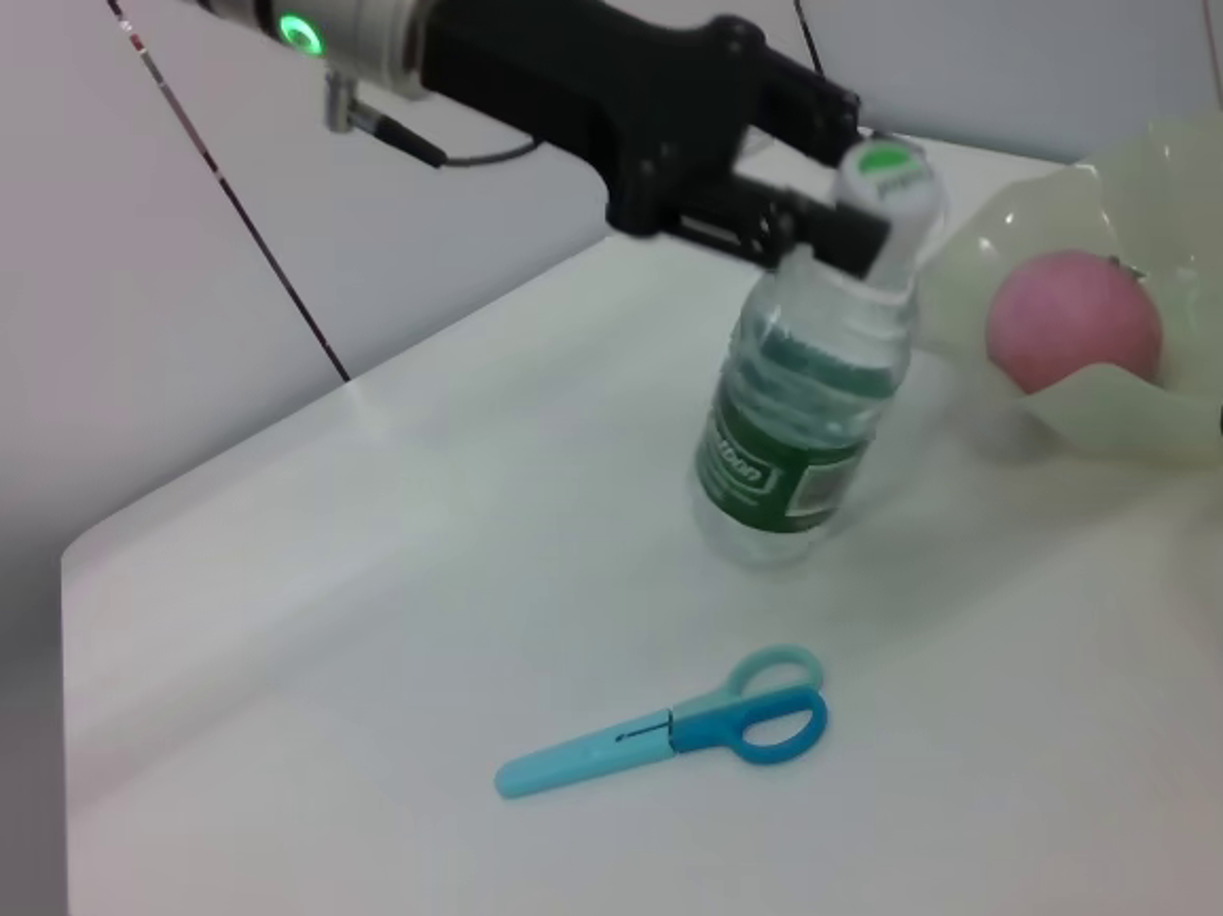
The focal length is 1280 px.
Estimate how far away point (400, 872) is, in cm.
44.6
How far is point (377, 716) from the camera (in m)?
0.529
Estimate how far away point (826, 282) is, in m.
0.382
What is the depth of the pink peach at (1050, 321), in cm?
46.2
